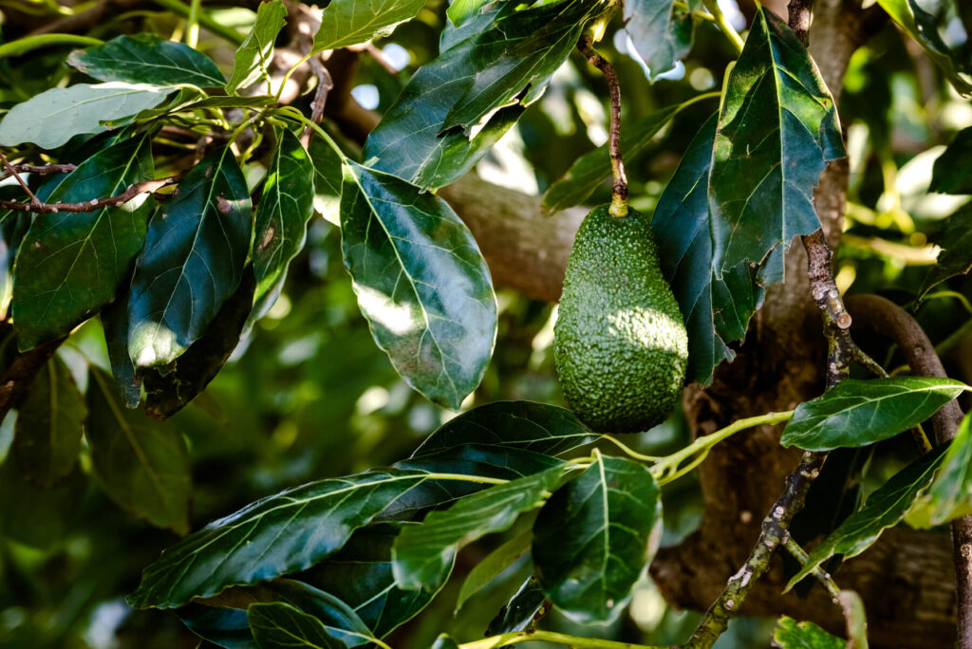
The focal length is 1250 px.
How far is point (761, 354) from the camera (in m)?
0.79
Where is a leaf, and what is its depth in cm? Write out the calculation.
Location: (269, 536)
Opposite edges: (128, 598), (420, 472)
Size in pixels = sqrt((420 - 128)^2 + (598 - 472)^2) = 318 px
Real size ≈ 14.6 cm
Depth = focal length * real size / size in pixels = 1250 * 14.6 / 318 = 57.4 cm
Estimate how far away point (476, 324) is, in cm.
59.3
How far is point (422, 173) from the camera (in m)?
0.62
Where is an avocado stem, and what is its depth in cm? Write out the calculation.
Location: (614, 127)
Opposite edges: (589, 36), (624, 214)
Size in pixels = sqrt((624 - 589)^2 + (214 - 36)^2) = 181 px
Real size ≈ 8.9 cm
Depth = focal length * real size / size in pixels = 1250 * 8.9 / 181 = 61.5 cm
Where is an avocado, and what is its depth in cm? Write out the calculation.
Location: (619, 327)
Opposite edges: (607, 205), (626, 431)
Size in pixels = sqrt((626 - 607)^2 + (431 - 205)^2) = 227 px
Real size ≈ 10.6 cm
Depth = focal length * real size / size in pixels = 1250 * 10.6 / 227 = 58.4 cm
